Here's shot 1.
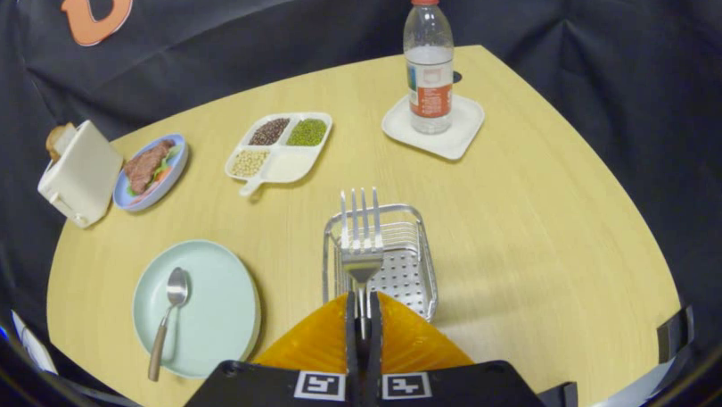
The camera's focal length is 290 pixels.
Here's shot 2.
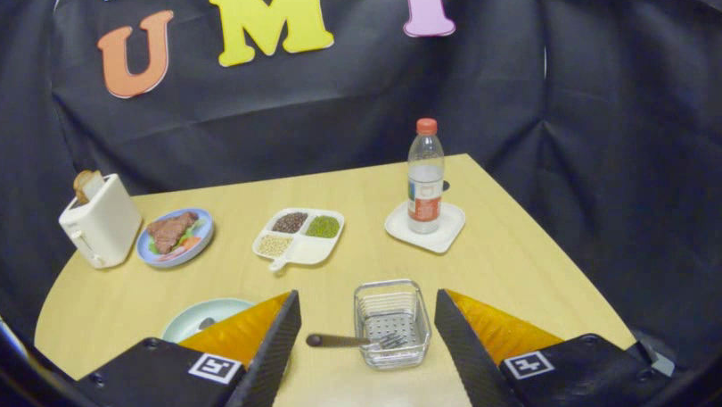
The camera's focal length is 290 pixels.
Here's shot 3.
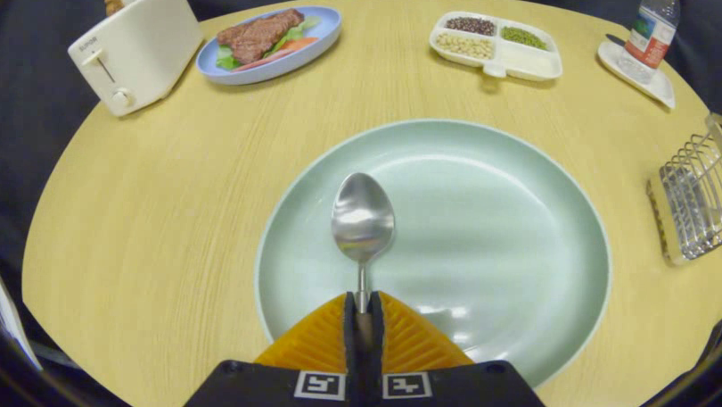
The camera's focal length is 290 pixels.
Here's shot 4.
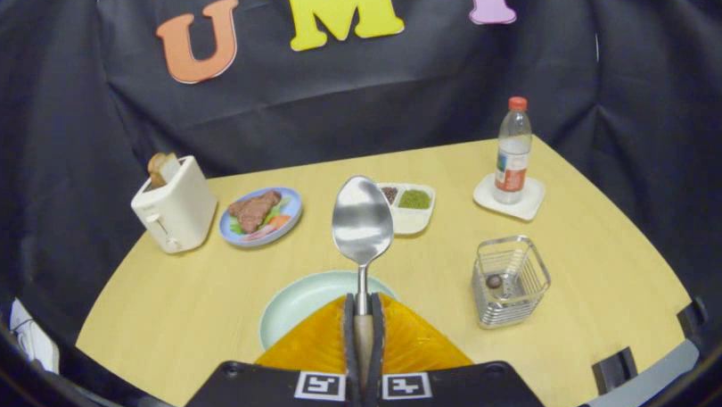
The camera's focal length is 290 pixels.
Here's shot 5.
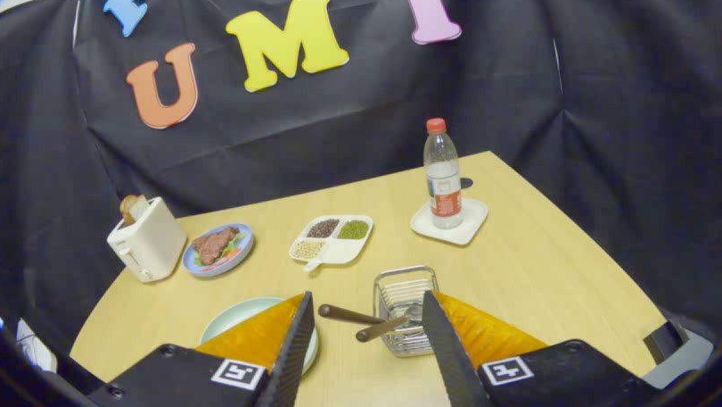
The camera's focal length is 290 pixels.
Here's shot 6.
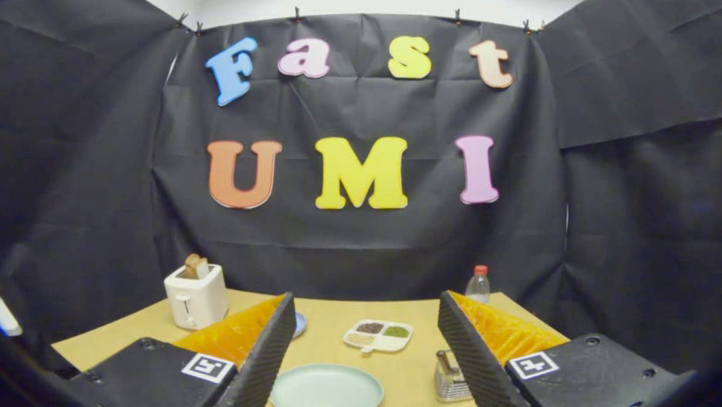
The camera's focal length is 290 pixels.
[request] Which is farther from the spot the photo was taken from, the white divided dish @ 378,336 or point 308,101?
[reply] point 308,101
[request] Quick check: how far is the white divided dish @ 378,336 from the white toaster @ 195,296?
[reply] 46.2 cm
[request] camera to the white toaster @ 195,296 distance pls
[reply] 56.5 cm
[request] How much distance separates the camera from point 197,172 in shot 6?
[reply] 103.0 cm
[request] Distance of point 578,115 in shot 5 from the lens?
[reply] 70.3 cm
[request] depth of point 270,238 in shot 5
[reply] 65.4 cm
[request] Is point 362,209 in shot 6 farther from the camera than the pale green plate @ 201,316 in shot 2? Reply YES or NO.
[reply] YES
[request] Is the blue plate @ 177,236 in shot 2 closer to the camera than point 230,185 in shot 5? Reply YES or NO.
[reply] YES
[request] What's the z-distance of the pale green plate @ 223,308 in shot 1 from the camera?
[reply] 28.0 cm
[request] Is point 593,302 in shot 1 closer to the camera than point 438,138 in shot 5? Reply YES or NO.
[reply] YES
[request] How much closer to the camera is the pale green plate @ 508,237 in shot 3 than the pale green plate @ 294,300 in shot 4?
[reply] 24.5 cm
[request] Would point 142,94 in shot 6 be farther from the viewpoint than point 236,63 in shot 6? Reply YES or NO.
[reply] NO
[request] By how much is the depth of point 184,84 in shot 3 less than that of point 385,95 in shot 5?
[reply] 54.6 cm
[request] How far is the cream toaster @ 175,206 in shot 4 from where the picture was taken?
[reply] 48.0 cm
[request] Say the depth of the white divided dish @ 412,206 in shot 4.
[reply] 56.1 cm
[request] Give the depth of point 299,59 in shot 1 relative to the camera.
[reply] 68.5 cm
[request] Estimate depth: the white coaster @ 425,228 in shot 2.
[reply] 50.2 cm
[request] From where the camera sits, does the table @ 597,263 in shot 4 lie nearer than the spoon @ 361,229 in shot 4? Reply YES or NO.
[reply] NO
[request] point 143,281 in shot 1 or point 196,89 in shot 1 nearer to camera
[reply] point 143,281 in shot 1
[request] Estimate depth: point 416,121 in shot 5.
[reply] 89.4 cm
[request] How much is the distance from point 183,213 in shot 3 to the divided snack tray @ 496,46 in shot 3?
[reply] 37.0 cm
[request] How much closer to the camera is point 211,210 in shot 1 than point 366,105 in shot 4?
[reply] 47.4 cm
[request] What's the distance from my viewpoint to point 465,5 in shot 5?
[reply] 66.3 cm
